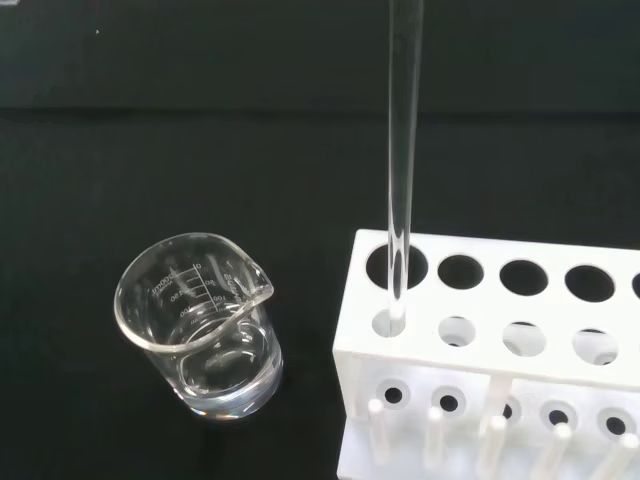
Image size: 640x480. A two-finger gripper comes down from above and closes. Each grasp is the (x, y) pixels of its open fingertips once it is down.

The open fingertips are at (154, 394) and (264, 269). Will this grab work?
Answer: Yes

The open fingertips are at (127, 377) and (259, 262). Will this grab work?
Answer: Yes

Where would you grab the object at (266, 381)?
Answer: [[120, 362], [280, 277]]

